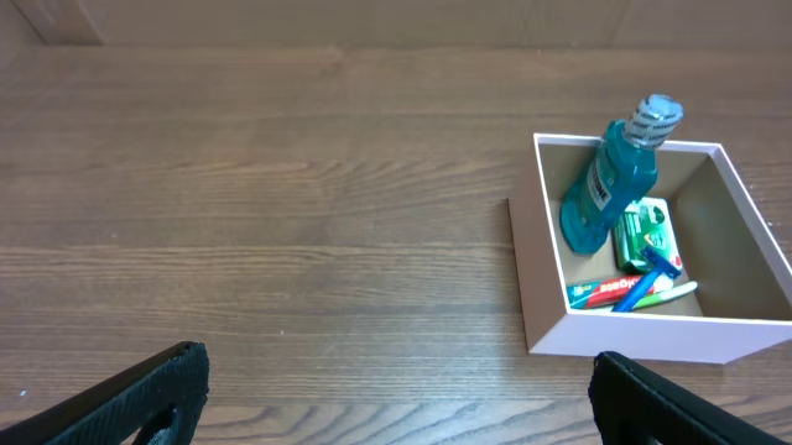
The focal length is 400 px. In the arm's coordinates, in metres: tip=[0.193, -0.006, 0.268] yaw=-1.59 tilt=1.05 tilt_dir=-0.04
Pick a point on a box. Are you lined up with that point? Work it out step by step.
Box: pixel (644, 334)
Spot straight below the gripper: below the picture
Gap right in the picture ≈ 0.203 m
Gap up in the picture ≈ 0.081 m
Picture right, in the arm's axes = (cos(yaw), sin(yaw)) = (cos(-1.59), sin(-1.59)) = (-0.019, -1.000)
Picture up, in the arm's axes = (-sin(yaw), cos(yaw)) = (1.000, -0.019)
Move = gap right × picture right + gap up × picture up = 0.203 × (-0.019, -1.000) + 0.081 × (1.000, -0.019) = (0.077, -0.205) m
Goal = tip + move = (0.193, -0.006) + (0.077, -0.205) = (0.270, -0.211) m
Length of the move = √(0.077² + (-0.205)²) = 0.219 m
Lined up (within 0.02 m)? 0.219 ≥ 0.02, so no
